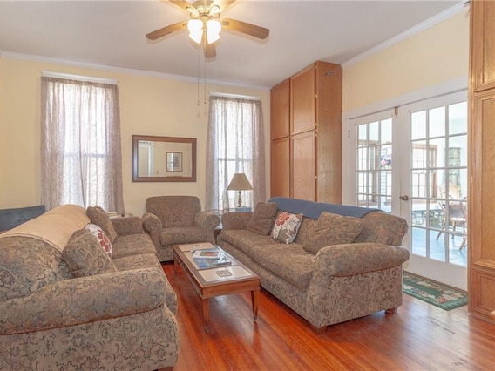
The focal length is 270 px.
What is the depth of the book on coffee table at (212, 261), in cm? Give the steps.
Opposite edges: (194, 263), (231, 261)
True size: about 33.4 cm
Apparent size = sqrt((231 - 194)^2 + (263 - 261)^2) = 37 px
Distance = focal length * true size / apparent size = 270 * 33.4 / 37 = 243.7 cm
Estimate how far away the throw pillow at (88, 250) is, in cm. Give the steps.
Opposite edges: (75, 231), (102, 273)
True size: about 29.0 cm
Apparent size = sqrt((102 - 75)^2 + (273 - 231)^2) = 50 px
Distance = focal length * true size / apparent size = 270 * 29.0 / 50 = 156.6 cm
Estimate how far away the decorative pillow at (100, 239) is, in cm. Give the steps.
Opposite edges: (86, 225), (112, 255)
True size: about 36.2 cm
Apparent size = sqrt((112 - 86)^2 + (255 - 225)^2) = 40 px
Distance = focal length * true size / apparent size = 270 * 36.2 / 40 = 244.3 cm
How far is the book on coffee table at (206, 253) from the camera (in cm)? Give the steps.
Opposite edges: (191, 253), (221, 253)
True size: about 29.5 cm
Apparent size = 221 - 191 = 30 px
Distance = focal length * true size / apparent size = 270 * 29.5 / 30 = 265.5 cm
